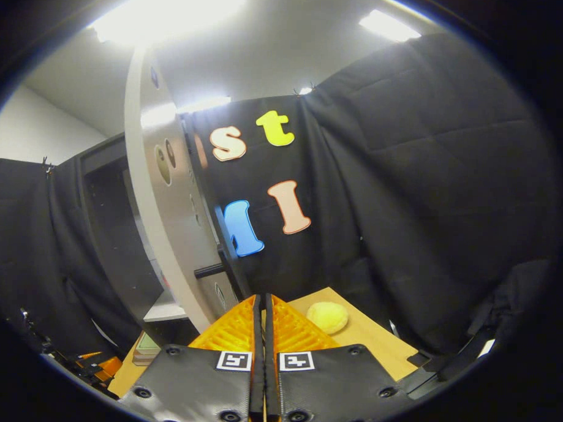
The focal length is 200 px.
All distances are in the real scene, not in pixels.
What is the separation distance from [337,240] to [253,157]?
69.1 cm

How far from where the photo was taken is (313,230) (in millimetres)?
1069

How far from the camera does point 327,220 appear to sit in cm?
107.0

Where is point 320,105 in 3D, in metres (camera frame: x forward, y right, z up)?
(1.064, 0.261, 0.761)

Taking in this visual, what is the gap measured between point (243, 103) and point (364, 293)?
1.513 meters

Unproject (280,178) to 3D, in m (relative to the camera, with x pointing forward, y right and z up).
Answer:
(1.049, -0.001, 0.199)

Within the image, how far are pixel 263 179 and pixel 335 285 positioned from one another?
810mm

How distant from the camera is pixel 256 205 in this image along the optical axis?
39.10 inches

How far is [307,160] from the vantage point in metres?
1.107

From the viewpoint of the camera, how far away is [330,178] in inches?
42.61

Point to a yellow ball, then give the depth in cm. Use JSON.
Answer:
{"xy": [326, 316], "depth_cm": 62.6}

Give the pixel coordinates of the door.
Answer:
[158,223]

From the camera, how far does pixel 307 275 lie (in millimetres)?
1041

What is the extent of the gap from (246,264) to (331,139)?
0.933 metres

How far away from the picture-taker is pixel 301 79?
1.145 m

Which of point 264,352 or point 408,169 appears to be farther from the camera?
point 408,169

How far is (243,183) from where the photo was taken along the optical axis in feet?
3.225

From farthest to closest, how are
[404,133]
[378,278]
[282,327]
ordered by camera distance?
[378,278] → [404,133] → [282,327]

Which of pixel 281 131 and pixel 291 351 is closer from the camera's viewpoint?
pixel 291 351
